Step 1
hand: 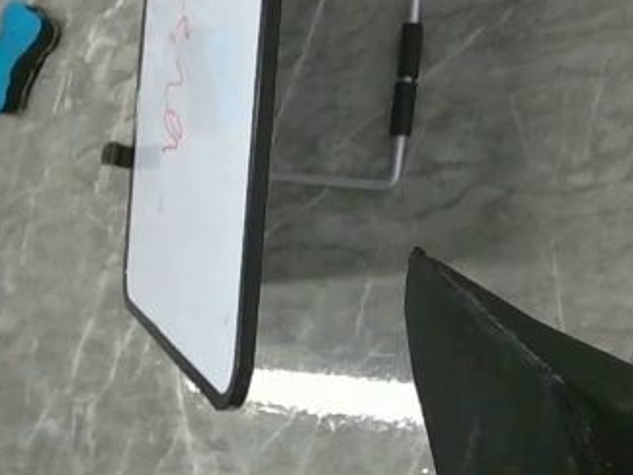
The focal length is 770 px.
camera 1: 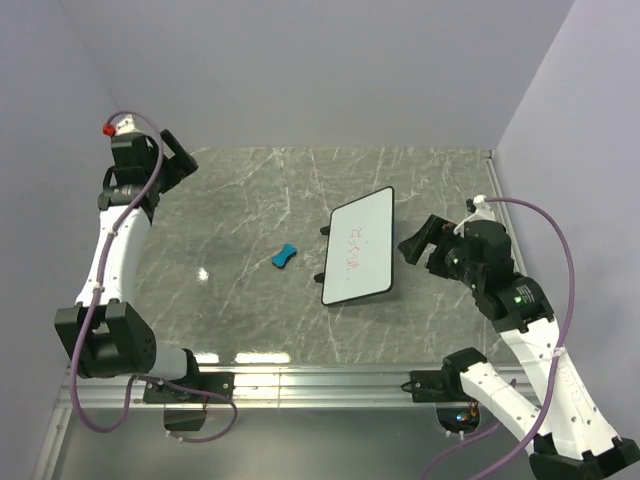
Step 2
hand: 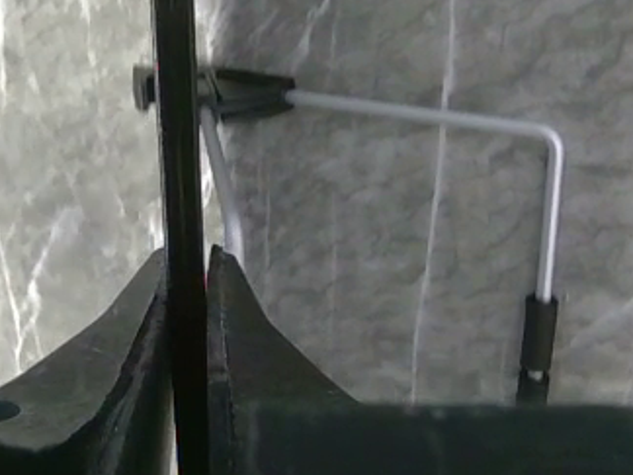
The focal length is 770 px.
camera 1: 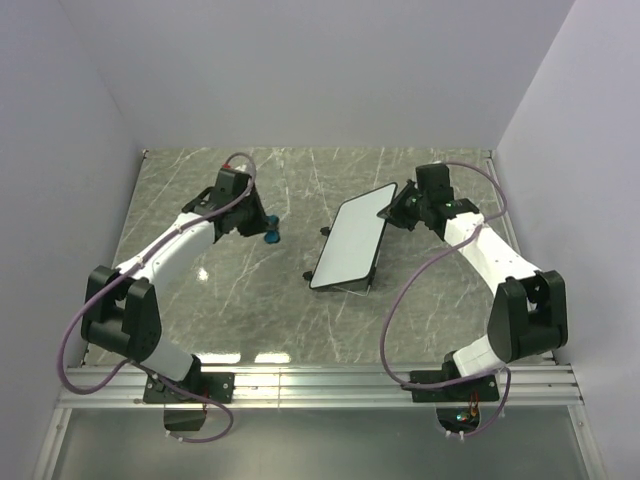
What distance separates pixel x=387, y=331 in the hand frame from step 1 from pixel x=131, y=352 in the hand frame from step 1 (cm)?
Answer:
16.0 cm.
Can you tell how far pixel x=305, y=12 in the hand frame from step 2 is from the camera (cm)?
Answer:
28.5 cm.
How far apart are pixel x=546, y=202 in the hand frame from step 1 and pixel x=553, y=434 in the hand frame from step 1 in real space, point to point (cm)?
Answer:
28.0 cm.
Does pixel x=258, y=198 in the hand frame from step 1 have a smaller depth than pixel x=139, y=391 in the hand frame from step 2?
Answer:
No.
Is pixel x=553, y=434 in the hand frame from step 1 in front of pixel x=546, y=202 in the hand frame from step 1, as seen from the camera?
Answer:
Yes.
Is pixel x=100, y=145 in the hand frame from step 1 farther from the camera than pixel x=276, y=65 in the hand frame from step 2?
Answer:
Yes.
